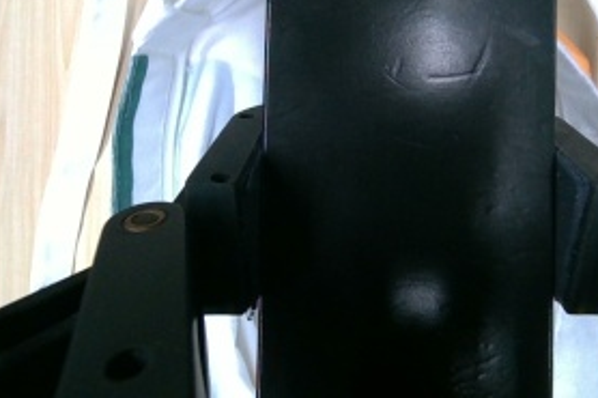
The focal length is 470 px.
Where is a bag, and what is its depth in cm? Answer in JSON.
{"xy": [194, 80], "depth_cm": 22.8}
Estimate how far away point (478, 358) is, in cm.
8.2
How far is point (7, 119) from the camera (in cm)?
33.1
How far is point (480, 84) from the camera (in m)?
0.08
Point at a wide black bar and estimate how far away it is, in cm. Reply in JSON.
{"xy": [409, 179], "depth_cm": 8.2}
